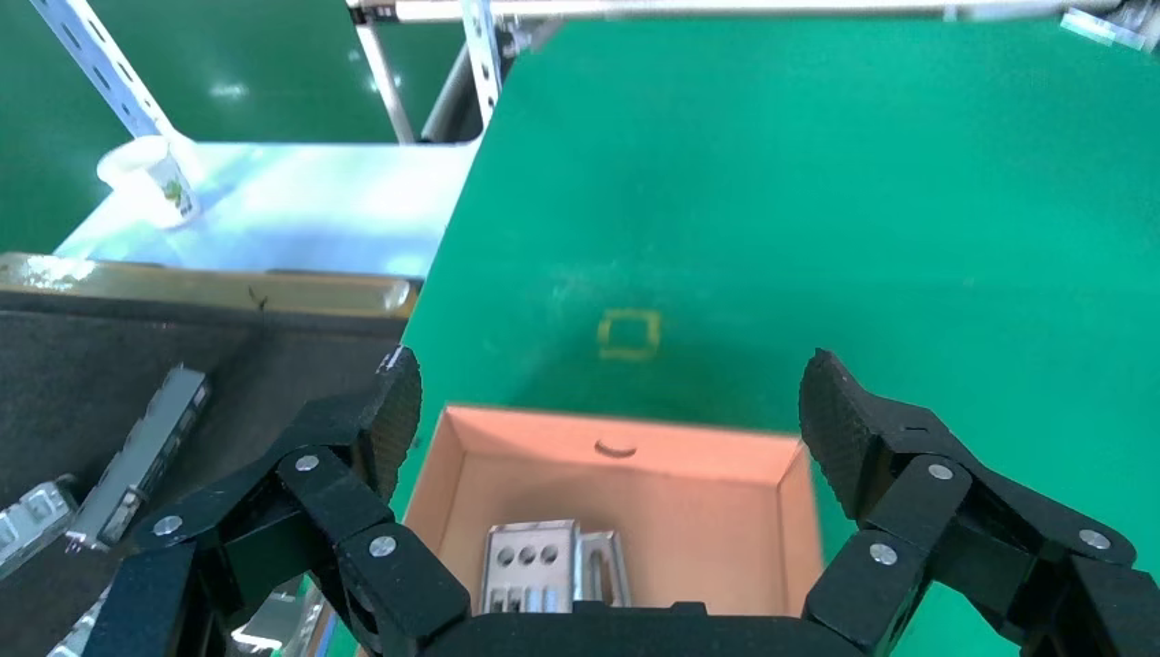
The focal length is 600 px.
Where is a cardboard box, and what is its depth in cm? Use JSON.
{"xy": [698, 489], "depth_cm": 31.2}
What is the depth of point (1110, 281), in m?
0.38
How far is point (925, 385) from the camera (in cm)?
34.1
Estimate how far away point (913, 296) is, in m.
0.38
